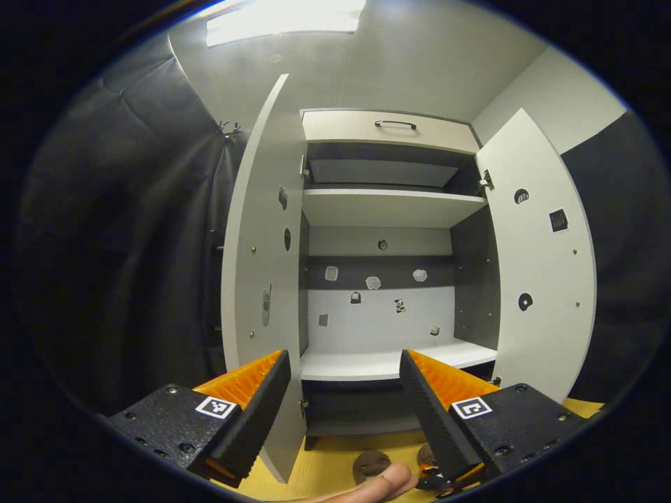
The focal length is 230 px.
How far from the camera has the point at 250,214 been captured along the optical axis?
0.695 ft

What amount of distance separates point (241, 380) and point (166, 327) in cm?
62.7

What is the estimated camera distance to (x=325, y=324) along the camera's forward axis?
0.67m

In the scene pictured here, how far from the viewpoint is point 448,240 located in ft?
2.30

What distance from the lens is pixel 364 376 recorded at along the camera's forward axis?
15.15 inches

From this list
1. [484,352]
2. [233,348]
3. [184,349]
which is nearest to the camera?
[233,348]

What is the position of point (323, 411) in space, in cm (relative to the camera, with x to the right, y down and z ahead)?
(-3.9, 47.5, 44.4)

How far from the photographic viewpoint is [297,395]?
1.082 feet

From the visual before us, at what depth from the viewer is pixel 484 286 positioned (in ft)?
1.60

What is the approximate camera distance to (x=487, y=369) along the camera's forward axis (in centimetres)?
38.2

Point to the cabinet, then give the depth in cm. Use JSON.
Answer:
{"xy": [388, 209], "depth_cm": 57.7}

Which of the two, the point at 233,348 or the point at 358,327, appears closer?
the point at 233,348

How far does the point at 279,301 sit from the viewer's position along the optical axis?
11.67 inches

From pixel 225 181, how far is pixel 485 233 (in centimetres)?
98.2

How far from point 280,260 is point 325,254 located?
15.37 inches

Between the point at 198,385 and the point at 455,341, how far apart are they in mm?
873

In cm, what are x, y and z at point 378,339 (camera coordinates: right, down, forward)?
(13.5, 32.0, 65.2)

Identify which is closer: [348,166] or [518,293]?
[518,293]
